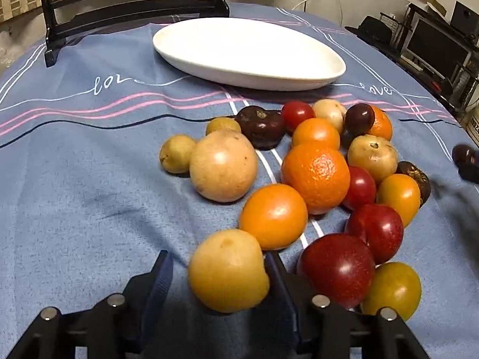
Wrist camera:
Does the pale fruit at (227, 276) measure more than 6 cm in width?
no
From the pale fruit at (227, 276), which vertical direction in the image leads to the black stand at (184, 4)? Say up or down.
up
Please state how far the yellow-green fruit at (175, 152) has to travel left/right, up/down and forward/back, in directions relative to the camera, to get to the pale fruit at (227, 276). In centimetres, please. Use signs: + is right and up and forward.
(3.0, -5.9, -5.4)
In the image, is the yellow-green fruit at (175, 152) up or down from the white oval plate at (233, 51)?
down
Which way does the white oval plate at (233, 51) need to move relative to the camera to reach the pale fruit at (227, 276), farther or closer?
closer
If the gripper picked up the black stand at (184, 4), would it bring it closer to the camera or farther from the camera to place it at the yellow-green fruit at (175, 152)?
closer
